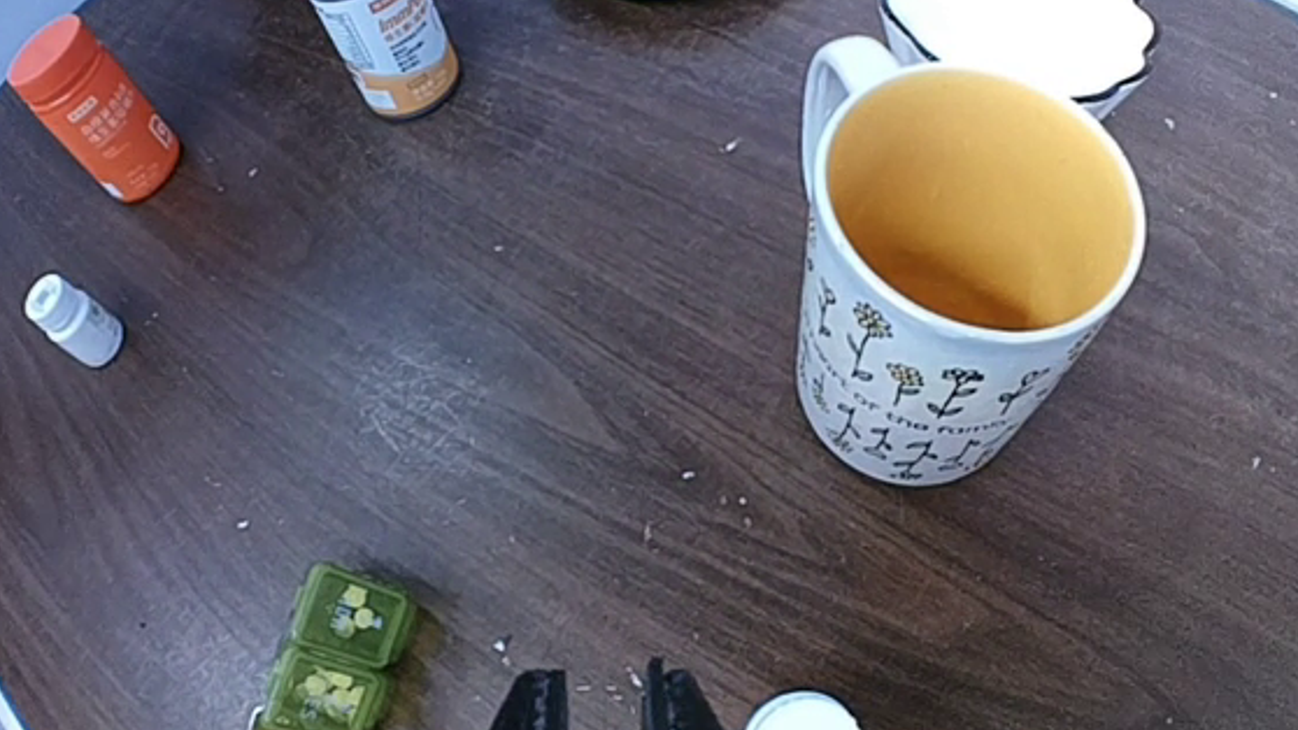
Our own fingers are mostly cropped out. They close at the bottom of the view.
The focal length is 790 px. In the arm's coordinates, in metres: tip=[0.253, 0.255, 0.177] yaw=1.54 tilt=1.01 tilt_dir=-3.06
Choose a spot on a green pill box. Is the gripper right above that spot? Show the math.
Green pill box: pixel (354, 617)
Where the gripper would land: (691, 725)
Gap right in the picture ≈ -0.101 m
Gap up in the picture ≈ 0.032 m
Picture right, in the arm's axes = (cos(yaw), sin(yaw)) = (cos(1.54), sin(1.54)) = (0.031, 1.000)
Picture up, in the arm's axes = (-sin(yaw), cos(yaw)) = (-1.000, 0.031)
Move = gap right · picture right + gap up · picture up = -0.101 · (0.031, 1.000) + 0.032 · (-1.000, 0.031) = (-0.035, -0.100) m
Target = tip + move = (0.253, 0.255) + (-0.035, -0.100) = (0.218, 0.155) m
Distance to move = √((-0.035)² + (-0.100)²) = 0.106 m
Lined up (within 0.02 m)? 0.106 ≥ 0.02, so no
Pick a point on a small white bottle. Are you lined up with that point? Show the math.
Small white bottle: pixel (75, 321)
Where the gripper would land: (691, 725)
Gap right in the picture ≈ -0.278 m
Gap up in the picture ≈ 0.160 m
Picture right, in the arm's axes = (cos(yaw), sin(yaw)) = (cos(1.54), sin(1.54)) = (0.031, 1.000)
Picture up, in the arm's axes = (-sin(yaw), cos(yaw)) = (-1.000, 0.031)
Move = gap right · picture right + gap up · picture up = -0.278 · (0.031, 1.000) + 0.160 · (-1.000, 0.031) = (-0.169, -0.273) m
Target = tip + move = (0.253, 0.255) + (-0.169, -0.273) = (0.084, -0.018) m
Distance to move = √((-0.169)² + (-0.273)²) = 0.321 m
Lined up (within 0.02 m)? 0.321 ≥ 0.02, so no
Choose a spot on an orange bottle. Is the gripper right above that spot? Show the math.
Orange bottle: pixel (63, 75)
Where the gripper would land: (691, 725)
Gap right in the picture ≈ -0.283 m
Gap up in the picture ≈ 0.265 m
Picture right, in the arm's axes = (cos(yaw), sin(yaw)) = (cos(1.54), sin(1.54)) = (0.031, 1.000)
Picture up, in the arm's axes = (-sin(yaw), cos(yaw)) = (-1.000, 0.031)
Move = gap right · picture right + gap up · picture up = -0.283 · (0.031, 1.000) + 0.265 · (-1.000, 0.031) = (-0.274, -0.275) m
Target = tip + move = (0.253, 0.255) + (-0.274, -0.275) = (-0.021, -0.020) m
Distance to move = √((-0.274)² + (-0.275)²) = 0.388 m
Lined up (within 0.02 m)? 0.388 ≥ 0.02, so no
